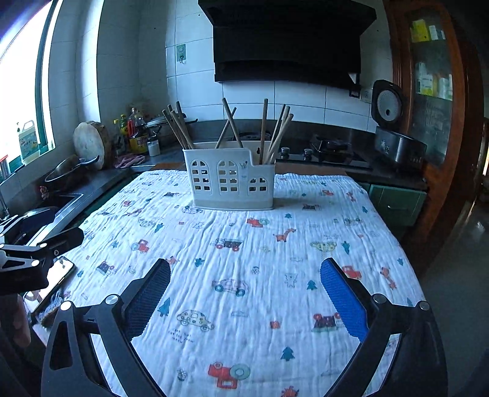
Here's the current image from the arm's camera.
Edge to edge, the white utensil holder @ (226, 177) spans 0.189 m.
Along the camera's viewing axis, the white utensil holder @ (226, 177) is 0.391 m out.
